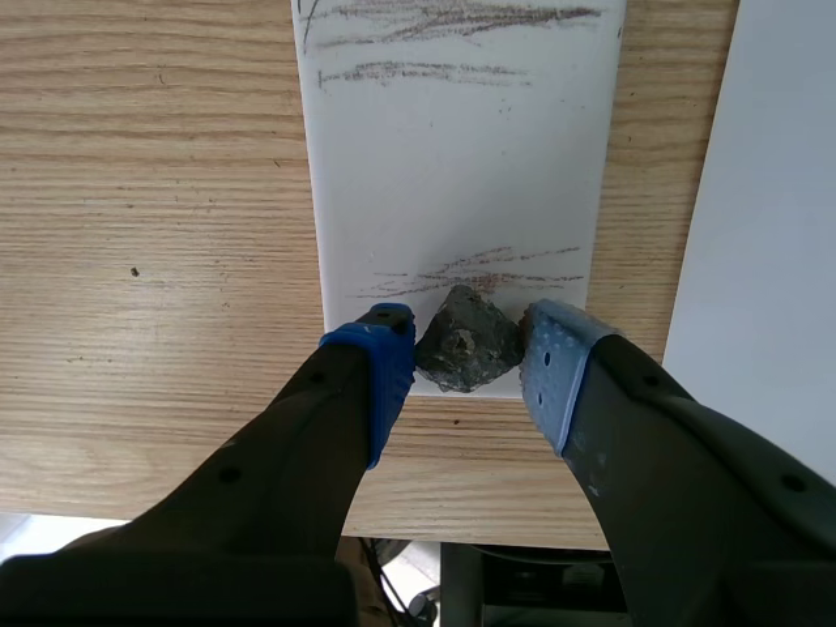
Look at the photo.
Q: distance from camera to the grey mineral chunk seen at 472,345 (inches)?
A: 4.9
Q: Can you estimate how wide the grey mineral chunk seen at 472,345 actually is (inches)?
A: 0.9
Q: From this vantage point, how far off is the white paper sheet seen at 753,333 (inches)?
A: 5.0
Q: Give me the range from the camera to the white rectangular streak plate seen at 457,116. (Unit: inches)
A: 3.9
